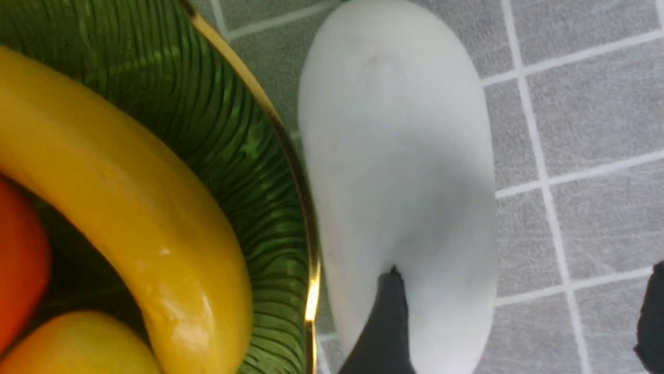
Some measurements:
Checking the spot at (626, 167) against the spot at (179, 265), the farther from the camera turns out to be the spot at (626, 167).
The 3D distance between the spot at (626, 167) and the radish at (400, 146) comes to 3.8 in.
The vector from the spot at (276, 279) to the spot at (369, 162) has a length of 2.4 in.
The distance between the lens and the spot at (586, 214) is 6.9 in.
In this image, the depth of the radish at (400, 146) is roughly 5.2 in.
